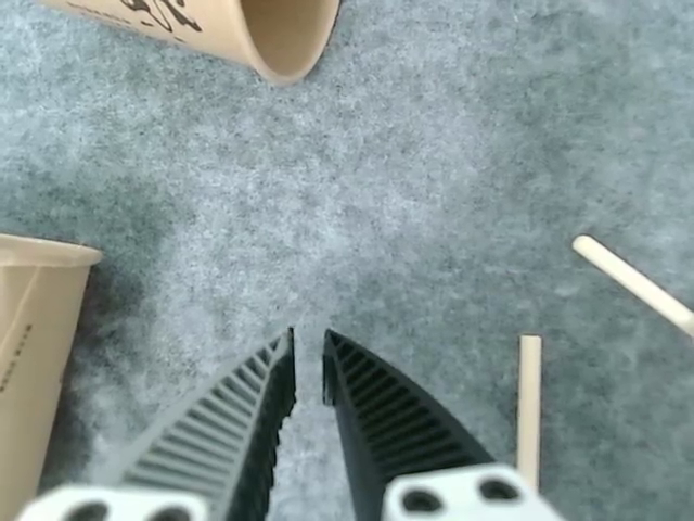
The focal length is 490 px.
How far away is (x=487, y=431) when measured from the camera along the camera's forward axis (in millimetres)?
146

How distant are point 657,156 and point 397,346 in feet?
0.321

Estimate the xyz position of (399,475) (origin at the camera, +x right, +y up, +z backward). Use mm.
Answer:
(9, -34, -79)

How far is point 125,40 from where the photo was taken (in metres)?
0.171

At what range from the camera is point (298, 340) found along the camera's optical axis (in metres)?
0.154

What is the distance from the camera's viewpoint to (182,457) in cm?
8.5

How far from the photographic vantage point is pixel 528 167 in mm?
153

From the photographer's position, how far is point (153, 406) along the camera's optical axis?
15.6 centimetres

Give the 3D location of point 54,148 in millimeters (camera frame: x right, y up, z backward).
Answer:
(-100, 39, -169)

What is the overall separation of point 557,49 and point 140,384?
0.170 metres

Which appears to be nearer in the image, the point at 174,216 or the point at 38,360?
the point at 38,360

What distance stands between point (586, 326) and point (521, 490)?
0.290 feet

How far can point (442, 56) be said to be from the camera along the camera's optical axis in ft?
0.522

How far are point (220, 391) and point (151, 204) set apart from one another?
0.281ft

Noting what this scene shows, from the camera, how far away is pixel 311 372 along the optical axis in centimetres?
15.2

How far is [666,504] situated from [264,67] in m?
0.165

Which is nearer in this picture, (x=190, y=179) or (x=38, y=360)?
(x=38, y=360)

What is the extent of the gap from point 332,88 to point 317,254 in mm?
55

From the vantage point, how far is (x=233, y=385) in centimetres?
10.4

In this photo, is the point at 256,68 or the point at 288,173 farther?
the point at 288,173

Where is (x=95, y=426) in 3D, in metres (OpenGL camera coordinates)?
(-0.080, -0.052, -0.157)
